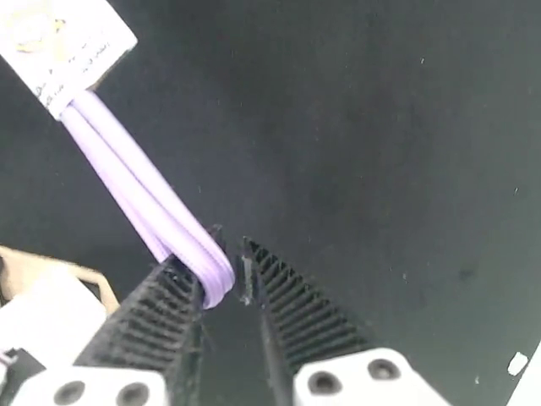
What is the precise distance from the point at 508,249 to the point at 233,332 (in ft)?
0.873

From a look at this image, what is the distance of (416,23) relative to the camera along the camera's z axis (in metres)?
0.273

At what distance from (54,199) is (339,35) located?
0.675 ft

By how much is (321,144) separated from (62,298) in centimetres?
19.3

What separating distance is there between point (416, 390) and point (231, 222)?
0.194 meters

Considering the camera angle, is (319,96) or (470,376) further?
(470,376)

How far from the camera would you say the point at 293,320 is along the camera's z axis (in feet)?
0.317

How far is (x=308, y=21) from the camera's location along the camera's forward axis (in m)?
0.247

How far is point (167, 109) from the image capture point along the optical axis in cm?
23.1

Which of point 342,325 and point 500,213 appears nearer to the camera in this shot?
point 342,325

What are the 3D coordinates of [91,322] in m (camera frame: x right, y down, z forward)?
(-0.115, 0.074, 0.238)

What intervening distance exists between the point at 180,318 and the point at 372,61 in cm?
23.3

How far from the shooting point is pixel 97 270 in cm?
23.9

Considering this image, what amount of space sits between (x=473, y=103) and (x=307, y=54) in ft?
0.486

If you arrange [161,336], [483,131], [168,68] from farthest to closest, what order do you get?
[483,131] > [168,68] > [161,336]

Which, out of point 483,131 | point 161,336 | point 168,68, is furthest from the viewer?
point 483,131

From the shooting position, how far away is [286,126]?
0.257 metres

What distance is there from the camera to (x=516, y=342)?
39.2 centimetres

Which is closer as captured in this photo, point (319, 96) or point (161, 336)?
point (161, 336)

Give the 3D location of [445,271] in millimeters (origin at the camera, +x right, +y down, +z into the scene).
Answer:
(147, 60, 335)

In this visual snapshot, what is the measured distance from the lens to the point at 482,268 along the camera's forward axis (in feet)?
1.151

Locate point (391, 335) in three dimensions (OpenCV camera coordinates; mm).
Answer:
(99, 114, 329)

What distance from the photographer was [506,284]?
0.369 m
